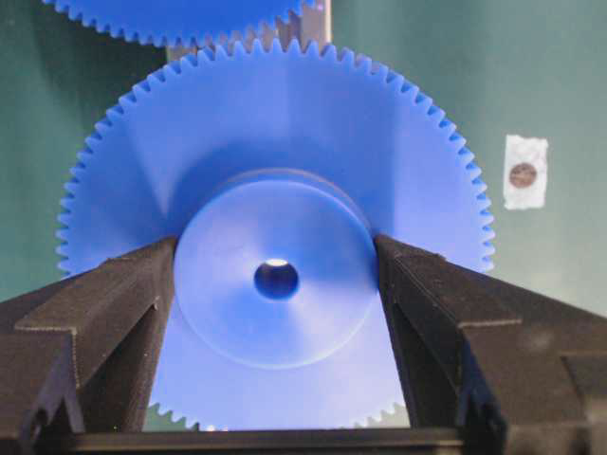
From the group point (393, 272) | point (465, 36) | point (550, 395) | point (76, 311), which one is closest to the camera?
point (550, 395)

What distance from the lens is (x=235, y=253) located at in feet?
0.495

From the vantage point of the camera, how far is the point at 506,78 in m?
0.229

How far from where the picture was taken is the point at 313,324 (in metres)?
0.158

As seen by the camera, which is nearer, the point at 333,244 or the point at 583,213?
the point at 333,244

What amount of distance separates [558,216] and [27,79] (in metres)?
0.220

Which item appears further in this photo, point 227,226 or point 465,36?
point 465,36

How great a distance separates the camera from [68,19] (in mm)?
228

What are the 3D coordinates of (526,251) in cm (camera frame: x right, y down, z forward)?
(9.9, 1.2, 25.4)

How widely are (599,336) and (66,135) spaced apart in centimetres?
21.3

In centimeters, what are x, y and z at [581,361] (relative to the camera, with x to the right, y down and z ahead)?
(4.0, 1.9, 8.4)

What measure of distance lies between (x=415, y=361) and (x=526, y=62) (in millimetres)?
151

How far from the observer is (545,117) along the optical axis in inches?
9.19

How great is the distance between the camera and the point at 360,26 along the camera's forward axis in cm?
22.8

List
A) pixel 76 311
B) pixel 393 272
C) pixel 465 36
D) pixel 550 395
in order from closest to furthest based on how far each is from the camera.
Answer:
1. pixel 550 395
2. pixel 76 311
3. pixel 393 272
4. pixel 465 36

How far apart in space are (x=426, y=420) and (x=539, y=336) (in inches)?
1.26

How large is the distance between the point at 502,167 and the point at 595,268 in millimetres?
66

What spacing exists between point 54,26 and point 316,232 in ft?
0.485

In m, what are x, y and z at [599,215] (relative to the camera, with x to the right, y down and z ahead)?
(0.127, -0.003, 0.249)

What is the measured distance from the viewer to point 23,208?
0.253 metres

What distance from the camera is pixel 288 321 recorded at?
0.516 feet

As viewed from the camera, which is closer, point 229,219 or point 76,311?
point 76,311

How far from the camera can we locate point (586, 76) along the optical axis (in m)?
0.230
